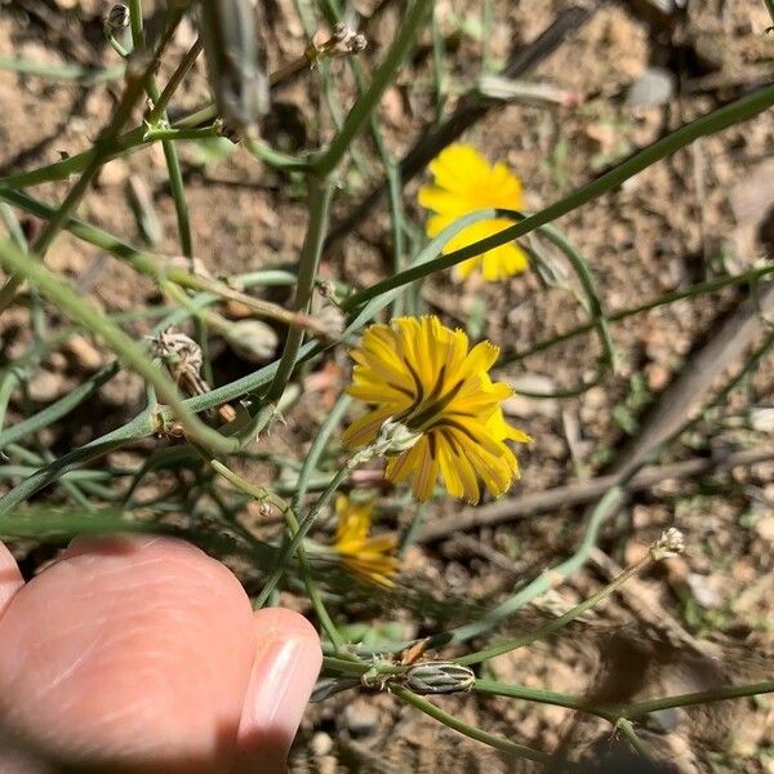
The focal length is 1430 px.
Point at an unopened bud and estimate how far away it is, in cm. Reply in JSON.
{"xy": [439, 677], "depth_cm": 14.9}
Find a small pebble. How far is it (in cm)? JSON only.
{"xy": [652, 88], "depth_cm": 24.6}
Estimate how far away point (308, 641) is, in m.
0.160
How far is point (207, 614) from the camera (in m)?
0.150
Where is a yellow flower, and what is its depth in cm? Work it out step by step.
Location: (435, 406)
Opposite edges: (376, 325), (499, 494)
Size in the image = sqrt((499 - 376)^2 + (494 - 325)^2) = 209 px
Actual size: about 2.3 cm
Depth = focal length * actual size / size in the image = 1430 * 2.3 / 209 = 15.7 cm
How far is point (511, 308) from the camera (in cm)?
23.9
